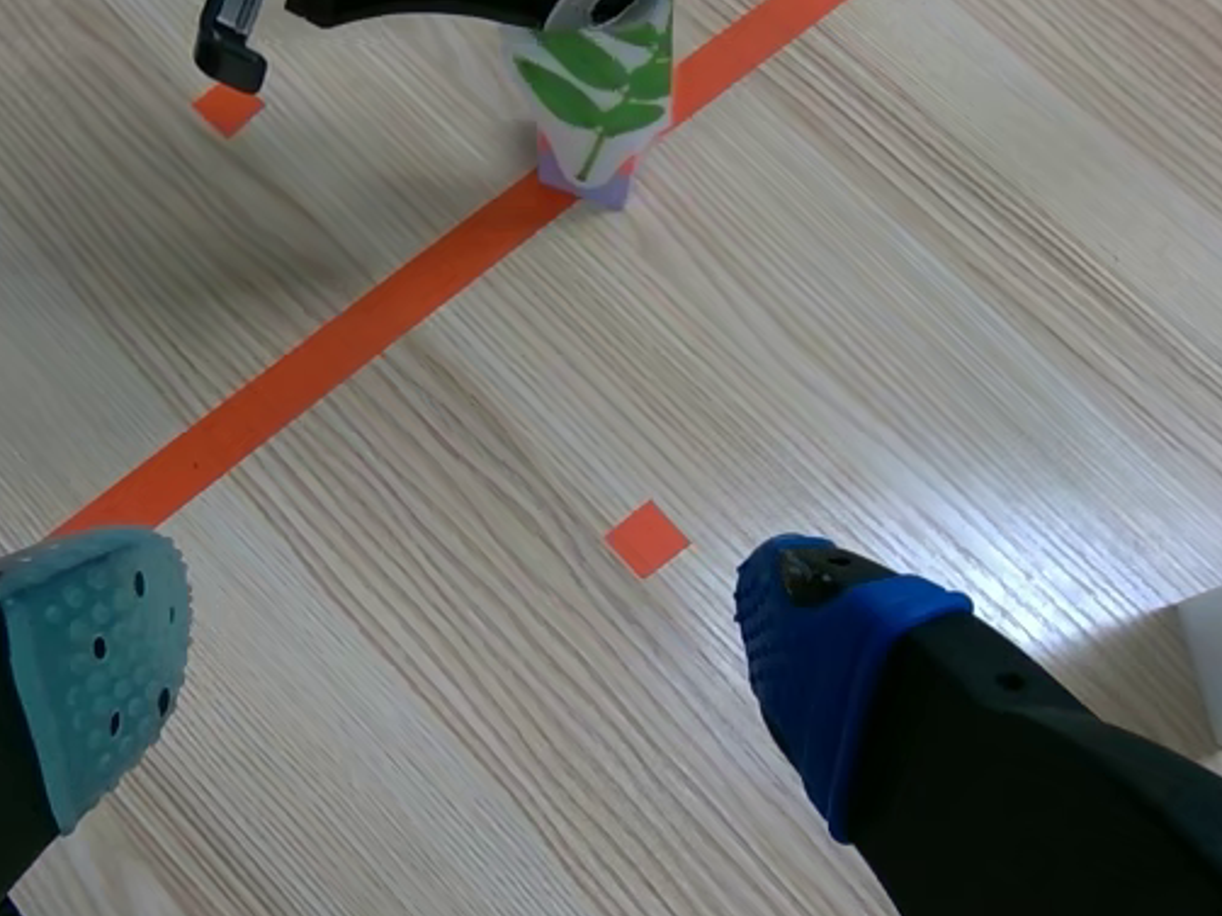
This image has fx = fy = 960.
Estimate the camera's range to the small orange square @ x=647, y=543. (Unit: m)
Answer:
0.306 m
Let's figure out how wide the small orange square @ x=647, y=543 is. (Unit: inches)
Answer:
0.8 in
